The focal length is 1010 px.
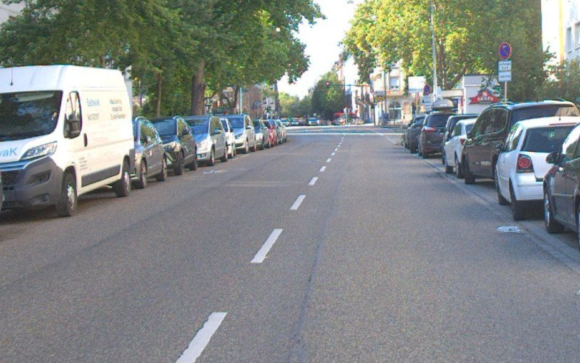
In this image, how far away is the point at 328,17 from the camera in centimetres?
5991

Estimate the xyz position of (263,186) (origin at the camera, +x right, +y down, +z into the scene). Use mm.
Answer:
(-553, 90, 21560)

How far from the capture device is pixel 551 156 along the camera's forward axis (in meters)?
12.4

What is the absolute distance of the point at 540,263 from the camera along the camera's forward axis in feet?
33.6

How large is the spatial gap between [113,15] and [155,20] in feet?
4.94

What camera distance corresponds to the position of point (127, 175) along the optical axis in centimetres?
2058

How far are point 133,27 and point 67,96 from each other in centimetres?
2203

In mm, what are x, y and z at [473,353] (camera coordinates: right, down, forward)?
(1169, 1045, 6424)

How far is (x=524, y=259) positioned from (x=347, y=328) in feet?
12.9

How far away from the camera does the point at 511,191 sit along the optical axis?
50.6ft

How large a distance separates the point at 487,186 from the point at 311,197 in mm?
4385

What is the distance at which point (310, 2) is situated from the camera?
204 ft

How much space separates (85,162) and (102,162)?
1.20 meters

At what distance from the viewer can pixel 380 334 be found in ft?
23.0

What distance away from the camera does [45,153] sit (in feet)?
52.8

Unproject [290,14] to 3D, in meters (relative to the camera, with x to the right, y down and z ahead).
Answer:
(0.02, -9.41, 59.27)

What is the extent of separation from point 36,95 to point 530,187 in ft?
26.9

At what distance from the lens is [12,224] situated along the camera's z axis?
15.2 meters
